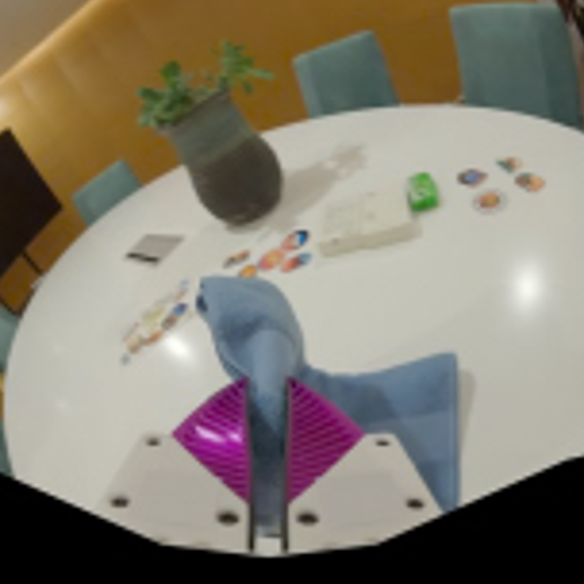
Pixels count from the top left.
If you measured from the camera, would pixel 67,493 or pixel 32,305 be closer? pixel 67,493
Pixel 94,447: more than 70 centimetres from the lens or not? no
depth of pixel 482,359
Roughly is fine. Spell it out. thirty centimetres
If I'm looking through this camera, how far away is pixel 328,63? Roughly is fine. Spell it out. one hundred twenty-eight centimetres
